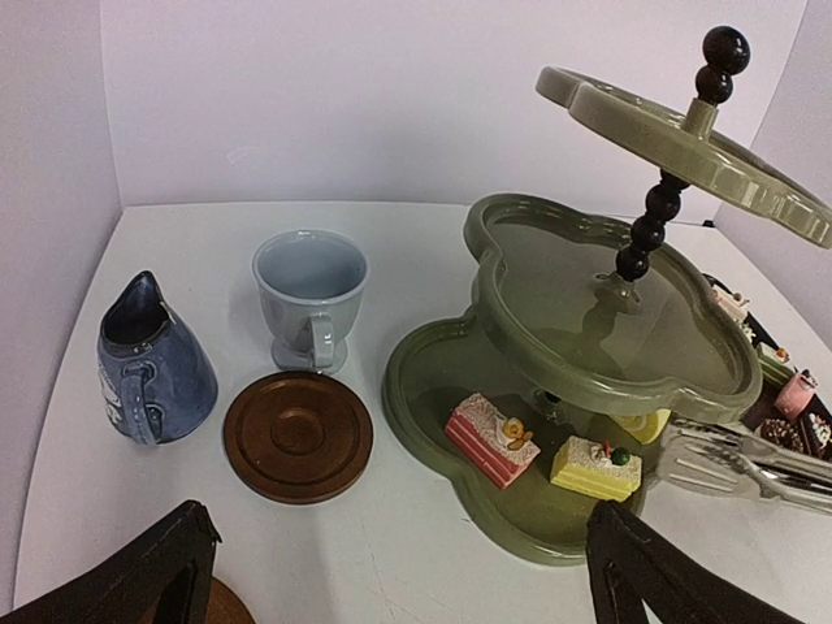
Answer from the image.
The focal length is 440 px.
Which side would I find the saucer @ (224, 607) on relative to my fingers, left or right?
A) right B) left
B

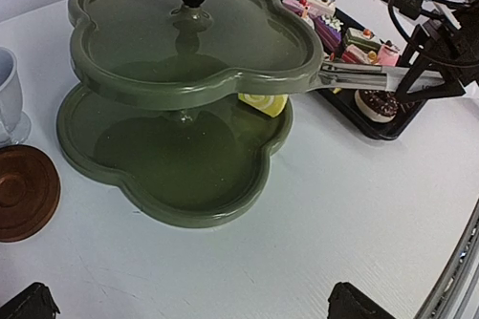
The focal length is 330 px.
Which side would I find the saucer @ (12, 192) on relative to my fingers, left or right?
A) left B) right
A

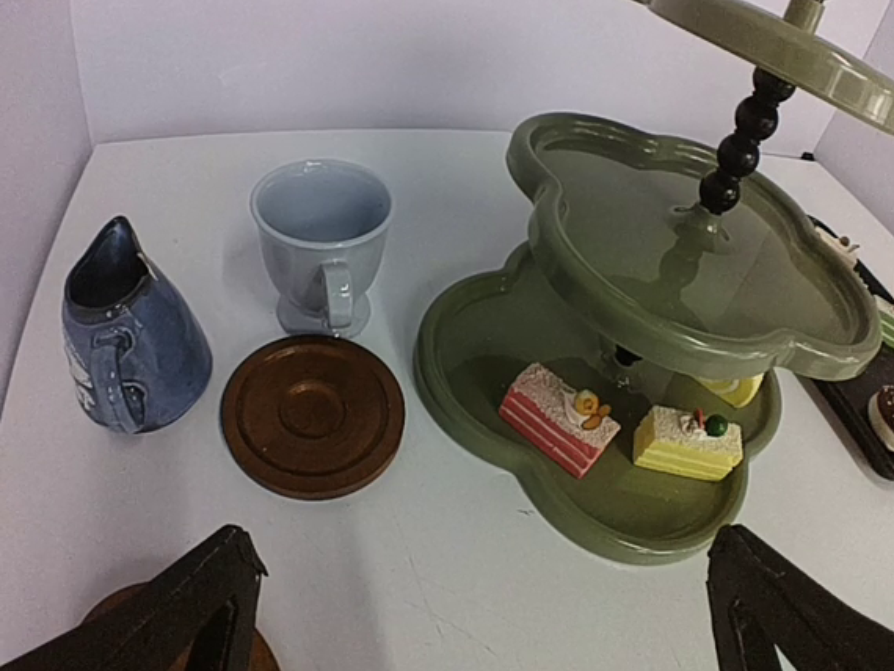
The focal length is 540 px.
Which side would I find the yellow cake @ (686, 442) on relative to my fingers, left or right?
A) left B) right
B

